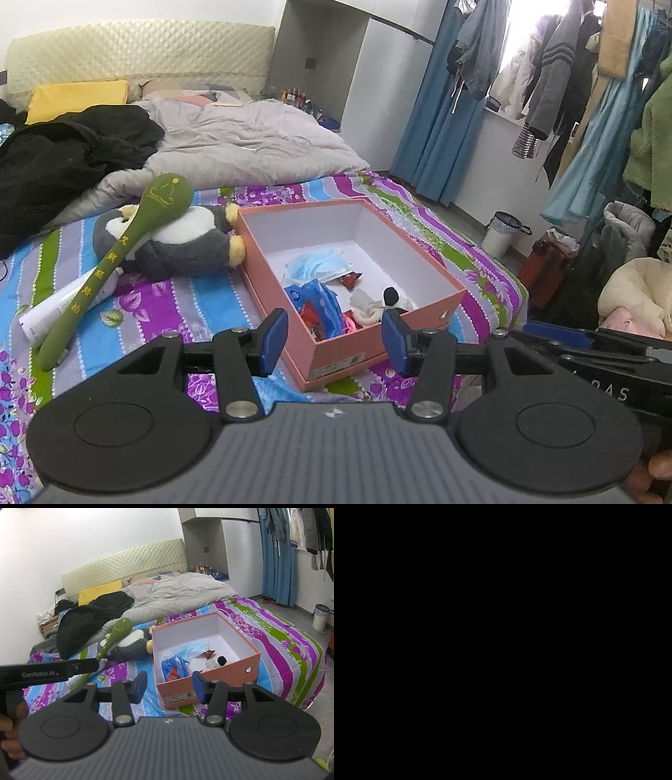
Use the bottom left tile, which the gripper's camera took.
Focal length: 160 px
Question: Tell me how far into the scene the blue packet at (x=173, y=667) sits, measured from the camera.
(A) 50.9 cm
(B) 32.9 cm
(C) 78.8 cm
(D) 21.3 cm
Answer: A

Question: Give the depth of the grey duvet at (x=179, y=593) relative to the camera.
(A) 115.6 cm
(B) 174.6 cm
Answer: A

Question: When you look at this photo, can you tell me which of the two, the orange box at (x=235, y=672) or the blue face mask at (x=192, y=645), is positioned farther away from the camera that took it?
(A) the orange box
(B) the blue face mask
Answer: B

Question: How much is the distance from the black coat at (x=94, y=616) to the blue packet at (x=173, y=667)?
(A) 96.1 cm
(B) 63.6 cm
Answer: B

Question: Compare the depth of the green massage hammer at (x=113, y=638) and the black coat at (x=94, y=616); which is closer to the camera?
(A) the black coat
(B) the green massage hammer
Answer: B

